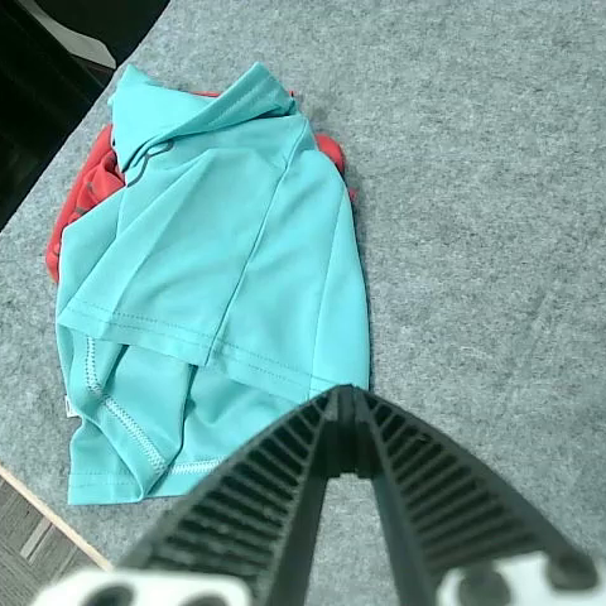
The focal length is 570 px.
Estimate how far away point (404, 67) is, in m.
0.382
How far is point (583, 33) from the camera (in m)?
0.356
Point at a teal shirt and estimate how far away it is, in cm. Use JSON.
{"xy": [213, 253], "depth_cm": 32.3}
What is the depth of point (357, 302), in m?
0.326
